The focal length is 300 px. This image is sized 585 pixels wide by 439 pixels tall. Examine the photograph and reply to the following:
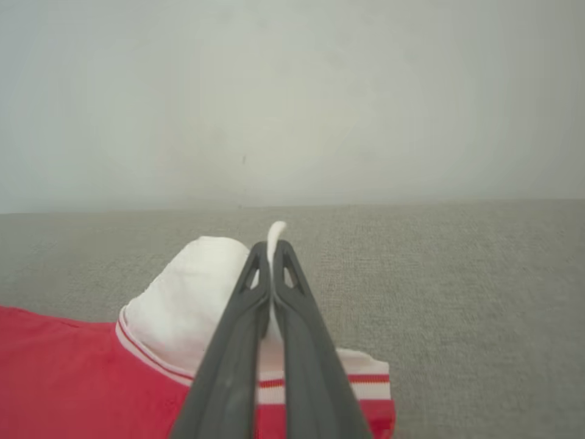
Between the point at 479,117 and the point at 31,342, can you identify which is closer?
the point at 31,342

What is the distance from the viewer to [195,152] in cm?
46.2

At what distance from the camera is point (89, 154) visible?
1.644ft

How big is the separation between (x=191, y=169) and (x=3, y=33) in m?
0.330

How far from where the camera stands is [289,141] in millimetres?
426

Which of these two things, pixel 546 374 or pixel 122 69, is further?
pixel 122 69

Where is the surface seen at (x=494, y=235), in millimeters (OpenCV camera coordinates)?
(173, 14, 257)

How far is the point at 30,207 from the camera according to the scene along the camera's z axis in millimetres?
600

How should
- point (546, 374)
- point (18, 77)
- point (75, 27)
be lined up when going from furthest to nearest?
1. point (18, 77)
2. point (75, 27)
3. point (546, 374)

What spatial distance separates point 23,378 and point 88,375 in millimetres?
50

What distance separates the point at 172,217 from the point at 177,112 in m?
0.171

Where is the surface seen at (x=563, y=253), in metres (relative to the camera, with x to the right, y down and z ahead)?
(0.210, 0.027, 0.228)

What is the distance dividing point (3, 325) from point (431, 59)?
48.8 cm

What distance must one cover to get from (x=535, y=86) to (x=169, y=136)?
0.474 meters

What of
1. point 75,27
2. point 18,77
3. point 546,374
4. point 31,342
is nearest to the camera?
point 546,374

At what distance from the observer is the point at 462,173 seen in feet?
1.328

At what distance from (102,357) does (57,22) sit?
46.0 cm

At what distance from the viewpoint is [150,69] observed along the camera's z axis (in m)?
0.408

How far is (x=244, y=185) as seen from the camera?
47.7 cm

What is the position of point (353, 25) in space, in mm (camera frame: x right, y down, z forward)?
(68, -215, 344)

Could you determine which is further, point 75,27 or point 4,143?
point 4,143

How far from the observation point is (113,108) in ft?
1.471

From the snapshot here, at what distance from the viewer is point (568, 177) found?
38.1cm
